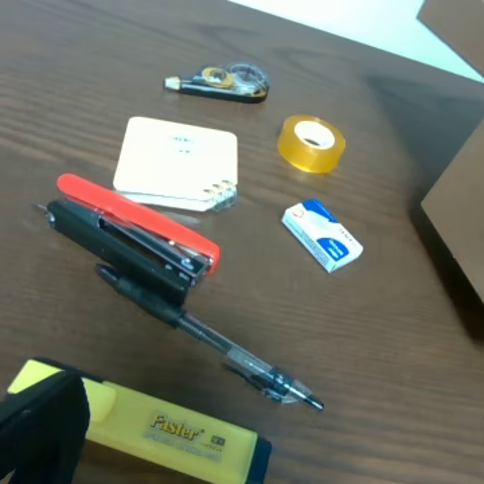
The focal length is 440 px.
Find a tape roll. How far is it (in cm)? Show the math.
Location: (312, 143)
Endpoints: (283, 130), (339, 159)
Size in pixels = √((339 - 283)² + (159 - 130)²) = 63 px
Real size ≈ 5.2 cm
Depth = focal length · real size / size in pixels = 440 · 5.2 / 63 = 36.3 cm
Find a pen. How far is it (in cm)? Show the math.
Location: (264, 375)
Endpoints: (97, 272), (301, 400)
Size in pixels = √((301 - 97)² + (400 - 272)²) = 241 px
Real size ≈ 13.1 cm
Depth = focal length · real size / size in pixels = 440 · 13.1 / 241 = 23.9 cm
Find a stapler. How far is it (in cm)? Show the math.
Location: (156, 250)
Endpoints: (63, 194), (201, 278)
Size in pixels = √((201 - 63)² + (278 - 194)²) = 162 px
Real size ≈ 9.3 cm
Depth = focal length · real size / size in pixels = 440 · 9.3 / 162 = 25.3 cm
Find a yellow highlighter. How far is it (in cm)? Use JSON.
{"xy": [180, 438], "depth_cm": 19.1}
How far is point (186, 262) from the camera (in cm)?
24.5
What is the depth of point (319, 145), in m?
0.359
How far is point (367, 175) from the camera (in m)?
0.385
